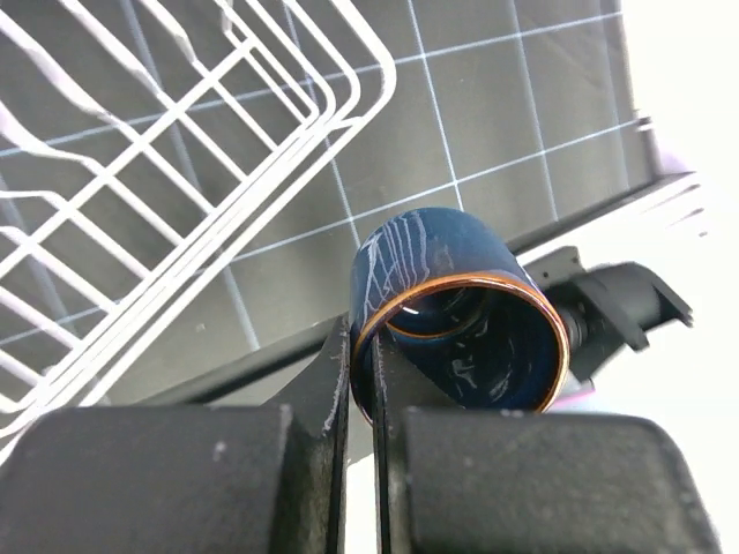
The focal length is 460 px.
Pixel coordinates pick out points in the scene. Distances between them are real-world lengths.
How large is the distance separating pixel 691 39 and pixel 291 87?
43.9 cm

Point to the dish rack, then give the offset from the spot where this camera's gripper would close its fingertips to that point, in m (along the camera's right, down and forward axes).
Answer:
(185, 140), offset (-0.125, -0.115, 0.163)

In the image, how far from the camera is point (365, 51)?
357mm

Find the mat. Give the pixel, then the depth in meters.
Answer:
(498, 103), 0.412 meters

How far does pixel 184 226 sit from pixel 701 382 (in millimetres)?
621

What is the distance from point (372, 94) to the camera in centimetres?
36.3

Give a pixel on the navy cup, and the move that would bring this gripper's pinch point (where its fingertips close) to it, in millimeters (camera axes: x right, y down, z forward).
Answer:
(445, 260), offset (24, -24, -21)

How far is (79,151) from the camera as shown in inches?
11.37

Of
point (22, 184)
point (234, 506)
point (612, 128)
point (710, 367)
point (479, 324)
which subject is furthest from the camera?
point (710, 367)

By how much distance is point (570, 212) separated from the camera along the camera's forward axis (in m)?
0.460

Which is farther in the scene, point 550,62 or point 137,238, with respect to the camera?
point 550,62

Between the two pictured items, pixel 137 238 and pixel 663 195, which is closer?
pixel 137 238

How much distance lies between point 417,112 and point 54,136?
263 mm

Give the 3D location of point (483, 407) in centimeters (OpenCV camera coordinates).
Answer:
(3.7, 4.2, 14.9)

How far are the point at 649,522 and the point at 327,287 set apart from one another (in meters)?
0.340

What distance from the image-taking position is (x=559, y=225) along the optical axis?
45.6 cm

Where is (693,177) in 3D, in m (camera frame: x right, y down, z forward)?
(0.380, -0.121, 0.528)

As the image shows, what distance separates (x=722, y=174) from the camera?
0.506m

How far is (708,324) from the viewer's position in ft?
1.832

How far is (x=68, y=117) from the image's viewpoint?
28.5 centimetres
